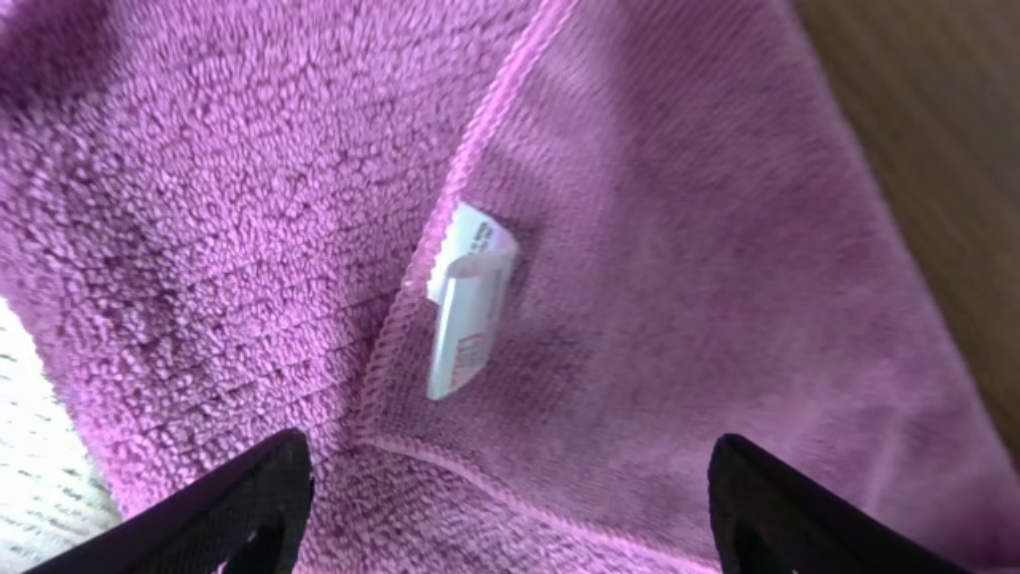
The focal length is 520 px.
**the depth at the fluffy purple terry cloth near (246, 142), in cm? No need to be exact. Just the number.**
10

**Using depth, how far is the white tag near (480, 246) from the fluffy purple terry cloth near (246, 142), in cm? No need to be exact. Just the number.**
5

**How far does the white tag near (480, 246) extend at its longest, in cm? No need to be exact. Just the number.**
4

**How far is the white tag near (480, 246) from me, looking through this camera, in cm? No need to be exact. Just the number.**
11

